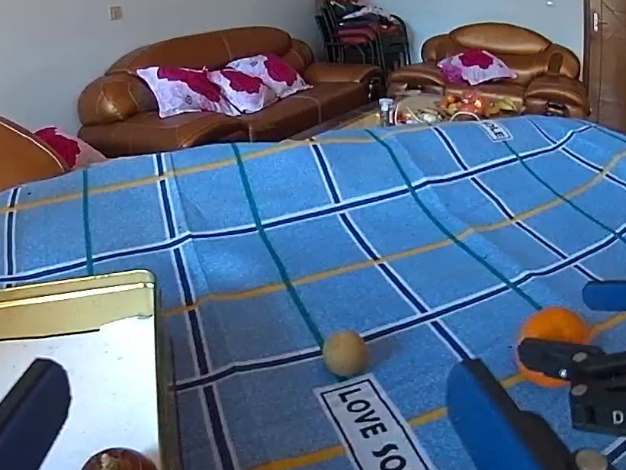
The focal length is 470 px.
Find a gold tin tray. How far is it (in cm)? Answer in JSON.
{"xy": [72, 304], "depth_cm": 30.3}
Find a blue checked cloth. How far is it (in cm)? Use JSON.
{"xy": [415, 238], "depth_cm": 39.2}
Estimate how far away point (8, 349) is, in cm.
29.5
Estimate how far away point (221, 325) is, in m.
0.32
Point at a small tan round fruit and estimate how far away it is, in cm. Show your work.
Pixel: (347, 355)
Opposite edges: (345, 330), (345, 377)
Apparent size = 377 − 330 = 47 px
Physical size ≈ 2.8 cm
Depth = focal length × physical size / apparent size = 470 × 2.8 / 47 = 28.0 cm
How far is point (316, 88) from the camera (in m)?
3.09
